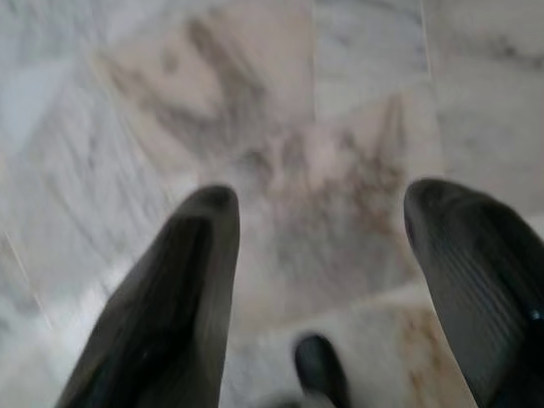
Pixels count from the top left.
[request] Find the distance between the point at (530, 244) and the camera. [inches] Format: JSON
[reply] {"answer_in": 2.5}
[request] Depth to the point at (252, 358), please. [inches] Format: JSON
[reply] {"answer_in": 27.2}
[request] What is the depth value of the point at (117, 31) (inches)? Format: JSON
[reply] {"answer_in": 33.3}
